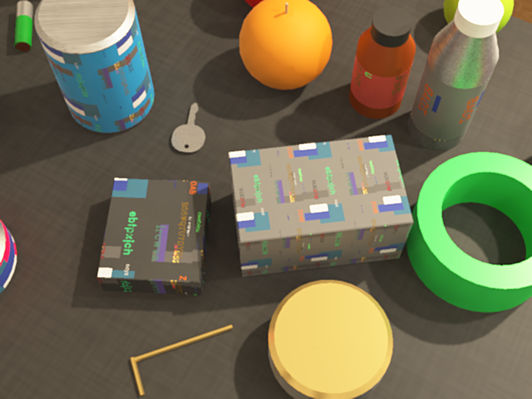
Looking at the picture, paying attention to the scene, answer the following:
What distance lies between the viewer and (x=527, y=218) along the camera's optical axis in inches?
21.16

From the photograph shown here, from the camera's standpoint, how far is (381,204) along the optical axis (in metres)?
0.49

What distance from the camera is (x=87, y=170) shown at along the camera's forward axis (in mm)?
581

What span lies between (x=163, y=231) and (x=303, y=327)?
0.421ft

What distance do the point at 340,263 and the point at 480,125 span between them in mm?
181

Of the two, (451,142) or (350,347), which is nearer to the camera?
(350,347)

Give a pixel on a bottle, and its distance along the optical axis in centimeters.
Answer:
[455,75], 50.5 centimeters

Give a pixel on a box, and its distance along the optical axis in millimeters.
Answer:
(155,237), 522 millimeters

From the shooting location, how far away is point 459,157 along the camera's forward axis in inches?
20.87

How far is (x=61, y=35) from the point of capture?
0.51m

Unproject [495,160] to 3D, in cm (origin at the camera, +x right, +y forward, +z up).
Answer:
(17.2, 52.9, 2.9)

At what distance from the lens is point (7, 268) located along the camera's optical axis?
0.52 metres

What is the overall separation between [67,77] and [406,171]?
0.915 ft

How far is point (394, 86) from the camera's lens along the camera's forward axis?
0.57 m

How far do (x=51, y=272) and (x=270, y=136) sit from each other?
208 mm

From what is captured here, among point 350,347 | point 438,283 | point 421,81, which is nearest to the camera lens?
point 350,347

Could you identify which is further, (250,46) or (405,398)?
(250,46)

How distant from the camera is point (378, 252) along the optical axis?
52.7 cm

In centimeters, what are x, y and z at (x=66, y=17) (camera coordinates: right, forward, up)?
(-14.5, 51.5, 13.3)
